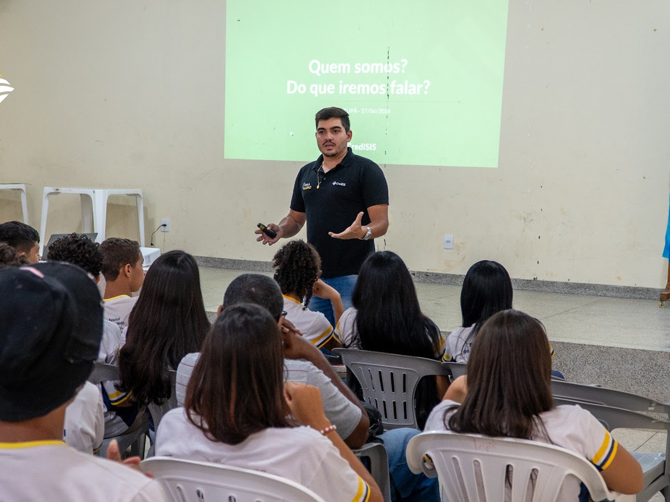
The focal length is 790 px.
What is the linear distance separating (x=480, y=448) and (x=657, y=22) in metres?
5.03

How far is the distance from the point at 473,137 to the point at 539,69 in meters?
0.72

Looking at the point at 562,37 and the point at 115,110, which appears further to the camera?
the point at 115,110

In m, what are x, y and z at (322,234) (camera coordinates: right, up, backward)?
(-0.06, 0.08, -3.85)

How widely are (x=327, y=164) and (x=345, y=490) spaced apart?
8.39ft

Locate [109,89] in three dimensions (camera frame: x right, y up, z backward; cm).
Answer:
(-216, 155, -758)

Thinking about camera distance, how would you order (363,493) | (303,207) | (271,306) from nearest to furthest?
(363,493), (271,306), (303,207)

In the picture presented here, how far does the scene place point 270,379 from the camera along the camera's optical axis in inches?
58.7

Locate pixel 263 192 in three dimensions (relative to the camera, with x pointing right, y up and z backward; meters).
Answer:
(-0.65, 0.53, -7.16)

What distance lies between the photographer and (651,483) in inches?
88.0

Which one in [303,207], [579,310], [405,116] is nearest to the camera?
[303,207]

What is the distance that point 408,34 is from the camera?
21.4ft

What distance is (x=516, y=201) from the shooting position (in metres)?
6.39

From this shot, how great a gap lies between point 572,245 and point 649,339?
1889 mm

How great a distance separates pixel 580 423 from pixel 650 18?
496 cm

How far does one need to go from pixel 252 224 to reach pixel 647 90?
11.4 feet

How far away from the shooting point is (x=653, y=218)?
5988mm

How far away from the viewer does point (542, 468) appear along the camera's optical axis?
5.69ft

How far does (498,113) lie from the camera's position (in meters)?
6.33

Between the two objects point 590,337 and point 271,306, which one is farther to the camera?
point 590,337

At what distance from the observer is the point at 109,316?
2785 millimetres

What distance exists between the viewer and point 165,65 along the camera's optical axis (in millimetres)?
7363

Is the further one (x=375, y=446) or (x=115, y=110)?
(x=115, y=110)
